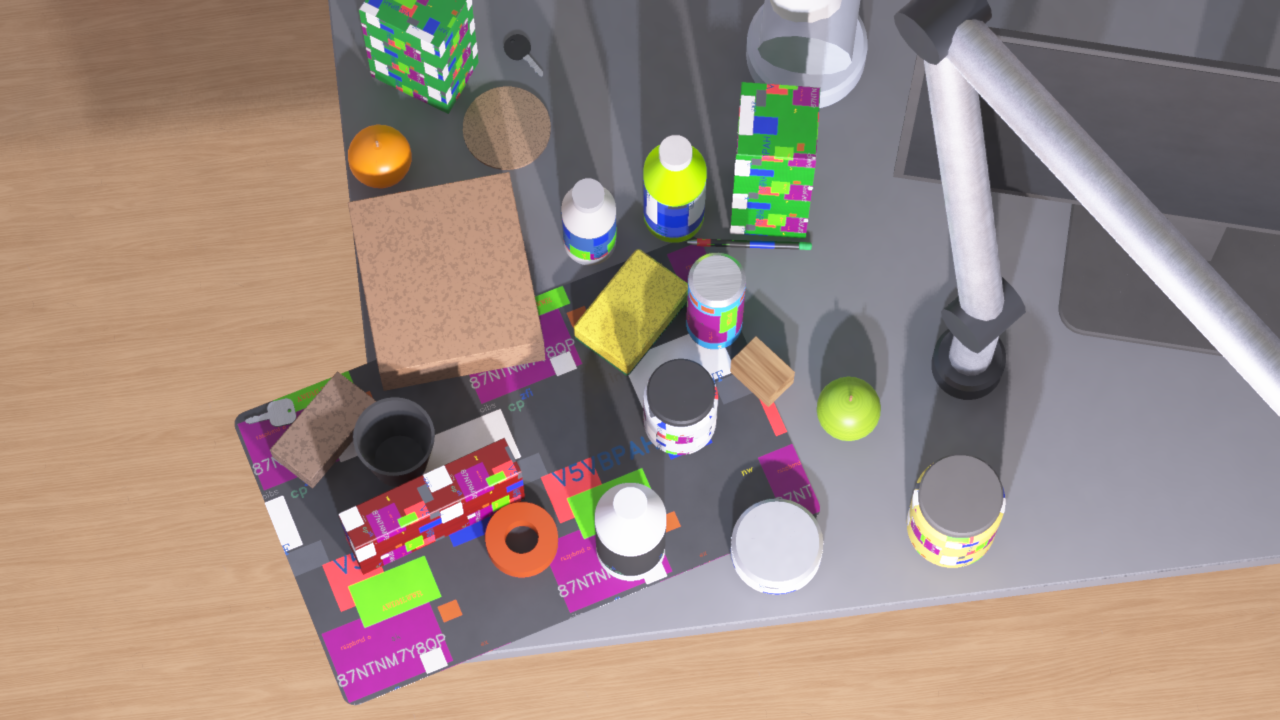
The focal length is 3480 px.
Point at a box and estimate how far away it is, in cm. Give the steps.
Position in the image: (775, 159)
Opposite edges: (736, 157), (815, 163)
Size in pixels = sqrt((815 - 736)^2 + (163 - 157)^2) = 79 px
True size ≈ 7.2 cm
Depth = focal length * true size / size in pixels = 3480 * 7.2 / 79 = 317.2 cm
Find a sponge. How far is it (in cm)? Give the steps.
Position in the image: (632, 312)
Opposite edges: (598, 355), (666, 269)
Size in pixels = sqrt((666 - 598)^2 + (355 - 269)^2) = 110 px
True size ≈ 10.6 cm
Depth = focal length * true size / size in pixels = 3480 * 10.6 / 110 = 335.3 cm
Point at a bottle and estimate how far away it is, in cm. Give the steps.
Position in the image: (674, 190)
Opposite edges: (643, 187), (705, 190)
Size in pixels = sqrt((705 - 643)^2 + (190 - 187)^2) = 62 px
True size ≈ 5.8 cm
Depth = focal length * true size / size in pixels = 3480 * 5.8 / 62 = 325.5 cm
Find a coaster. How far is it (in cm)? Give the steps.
Position in the image: (506, 128)
Opposite edges: (463, 128), (550, 128)
Size in pixels = 550 - 463 = 87 px
True size ≈ 8.4 cm
Depth = focal length * true size / size in pixels = 3480 * 8.4 / 87 = 336.0 cm
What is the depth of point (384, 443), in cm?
327.6
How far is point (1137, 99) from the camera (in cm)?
296.1
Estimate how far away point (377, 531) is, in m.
3.153
